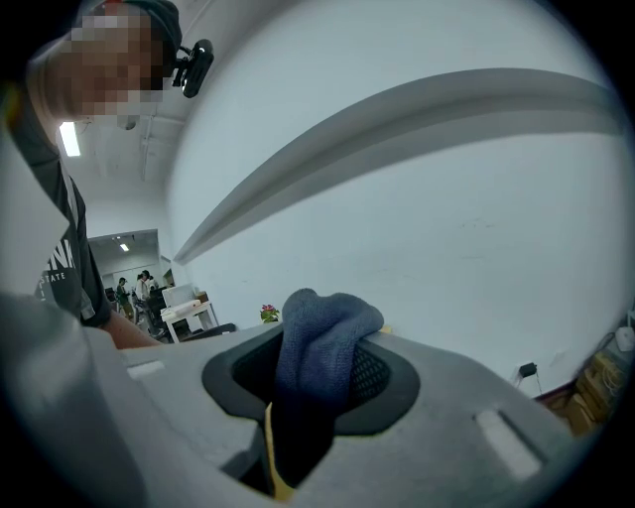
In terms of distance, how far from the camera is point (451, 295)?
0.395 meters

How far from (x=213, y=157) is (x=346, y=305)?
1157 millimetres

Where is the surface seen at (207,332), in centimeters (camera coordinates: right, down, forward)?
(-89.3, 67.9, 100.7)

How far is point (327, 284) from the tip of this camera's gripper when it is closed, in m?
0.566

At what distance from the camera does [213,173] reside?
2.580 feet

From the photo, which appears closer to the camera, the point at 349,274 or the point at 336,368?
the point at 336,368

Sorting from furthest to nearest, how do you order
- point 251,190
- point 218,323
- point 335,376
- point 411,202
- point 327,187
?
point 218,323, point 251,190, point 327,187, point 411,202, point 335,376

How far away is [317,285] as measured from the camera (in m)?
0.694

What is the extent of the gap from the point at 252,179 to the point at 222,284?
110.4 cm

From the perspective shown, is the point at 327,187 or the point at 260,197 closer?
the point at 327,187

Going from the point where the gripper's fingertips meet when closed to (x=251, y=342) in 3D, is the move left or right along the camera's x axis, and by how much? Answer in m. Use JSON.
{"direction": "left", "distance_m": 0.028}

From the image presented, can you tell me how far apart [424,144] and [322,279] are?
2.155ft

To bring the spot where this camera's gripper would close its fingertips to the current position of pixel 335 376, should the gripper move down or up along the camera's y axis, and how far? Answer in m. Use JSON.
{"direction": "down", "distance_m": 0.026}

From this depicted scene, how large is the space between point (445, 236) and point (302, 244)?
57.5cm

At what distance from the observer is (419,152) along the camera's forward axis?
1.265 ft

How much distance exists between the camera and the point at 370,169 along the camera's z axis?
1.596 ft

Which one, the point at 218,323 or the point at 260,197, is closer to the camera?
the point at 260,197

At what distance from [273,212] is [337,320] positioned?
0.771 m

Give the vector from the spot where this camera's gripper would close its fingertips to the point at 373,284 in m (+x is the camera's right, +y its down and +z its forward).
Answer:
(0.232, 0.072, 0.441)

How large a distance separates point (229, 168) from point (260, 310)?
0.925 m

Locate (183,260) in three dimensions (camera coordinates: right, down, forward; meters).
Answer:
(-2.391, 0.160, 2.209)

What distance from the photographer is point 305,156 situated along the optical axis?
22.48 inches

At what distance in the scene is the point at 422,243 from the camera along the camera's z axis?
436mm

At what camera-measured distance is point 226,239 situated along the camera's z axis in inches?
43.73

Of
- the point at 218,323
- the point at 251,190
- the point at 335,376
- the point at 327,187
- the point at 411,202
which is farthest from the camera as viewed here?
the point at 218,323

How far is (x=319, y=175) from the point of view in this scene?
59.8 centimetres

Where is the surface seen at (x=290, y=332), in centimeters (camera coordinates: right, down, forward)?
(-1.5, 4.8, 8.2)
